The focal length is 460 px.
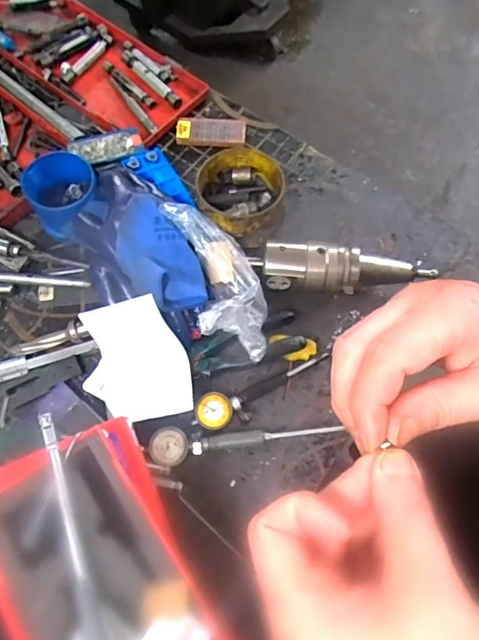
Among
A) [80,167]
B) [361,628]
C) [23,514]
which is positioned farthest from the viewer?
[80,167]

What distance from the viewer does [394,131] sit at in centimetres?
155.5

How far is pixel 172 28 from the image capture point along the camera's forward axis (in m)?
1.608

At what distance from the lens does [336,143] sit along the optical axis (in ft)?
5.246

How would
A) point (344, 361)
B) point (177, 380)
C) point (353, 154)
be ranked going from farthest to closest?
point (353, 154), point (177, 380), point (344, 361)

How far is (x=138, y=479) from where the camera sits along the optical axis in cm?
41.9

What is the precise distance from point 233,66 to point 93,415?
1.558m

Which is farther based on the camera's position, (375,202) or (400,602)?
(375,202)

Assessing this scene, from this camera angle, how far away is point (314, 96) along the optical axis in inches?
63.96

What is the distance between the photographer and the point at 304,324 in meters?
0.570

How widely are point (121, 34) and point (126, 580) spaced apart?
0.745m

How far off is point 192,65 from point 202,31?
0.193 meters

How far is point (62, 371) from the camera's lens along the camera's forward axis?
0.535 meters

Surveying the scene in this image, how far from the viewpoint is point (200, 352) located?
537 millimetres

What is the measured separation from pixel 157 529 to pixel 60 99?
607mm

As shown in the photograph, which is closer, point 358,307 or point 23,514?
point 23,514

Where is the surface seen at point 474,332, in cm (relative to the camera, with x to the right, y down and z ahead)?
(11.3, 0.6, 22.1)

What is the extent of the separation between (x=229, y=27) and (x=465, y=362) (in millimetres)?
1667

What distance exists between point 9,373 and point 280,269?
13.29 inches

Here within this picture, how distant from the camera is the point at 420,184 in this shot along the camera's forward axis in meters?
1.484

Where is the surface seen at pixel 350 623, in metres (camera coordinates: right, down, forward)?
(0.042, 0.115, 0.175)

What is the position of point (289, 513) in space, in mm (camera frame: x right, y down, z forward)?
(22, 87, 208)

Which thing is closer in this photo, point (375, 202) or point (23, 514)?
point (23, 514)
